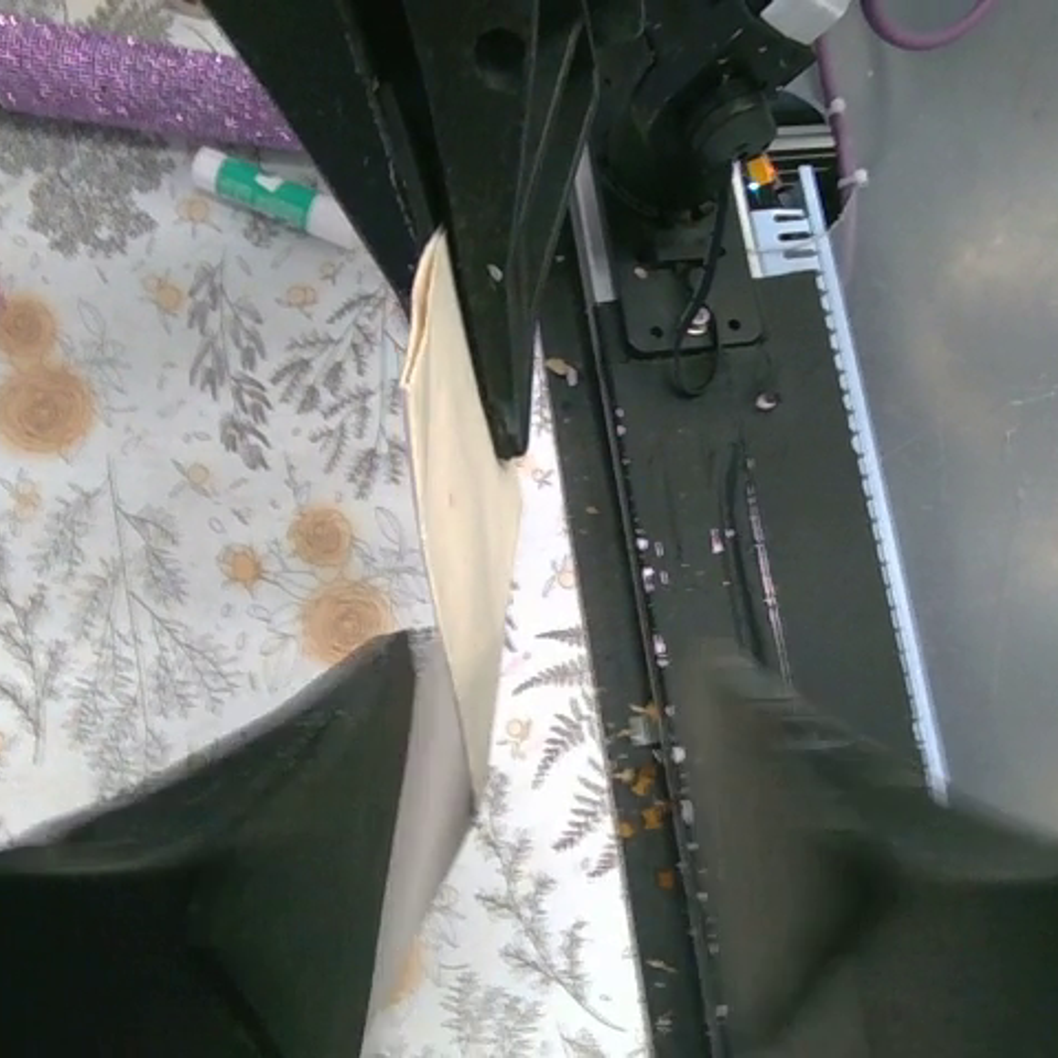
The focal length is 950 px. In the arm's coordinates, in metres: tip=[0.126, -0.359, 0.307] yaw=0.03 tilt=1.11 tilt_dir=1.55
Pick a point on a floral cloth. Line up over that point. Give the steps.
Floral cloth: at (16, 538)
Going straight down, the gripper lands at: (488, 731)
Offset right in the image ~ -0.215 m
Offset up in the image ~ 0.081 m
Image right, in the arm's axes = (cos(yaw), sin(yaw)) = (cos(0.03), sin(0.03)) = (1.000, 0.030)
Image up, in the arm's axes = (-sin(yaw), cos(yaw)) = (-0.030, 1.000)
Move = offset right * image right + offset up * image up = -0.215 * (1.000, 0.030) + 0.081 * (-0.030, 1.000) = (-0.217, 0.075) m
New position = tip + move = (0.126, -0.359) + (-0.217, 0.075) = (-0.091, -0.284) m
Length of the move = sqrt((-0.217)**2 + 0.075**2) = 0.230 m
Lined up already (within 0.02 m)? 0.230 >= 0.02, so no
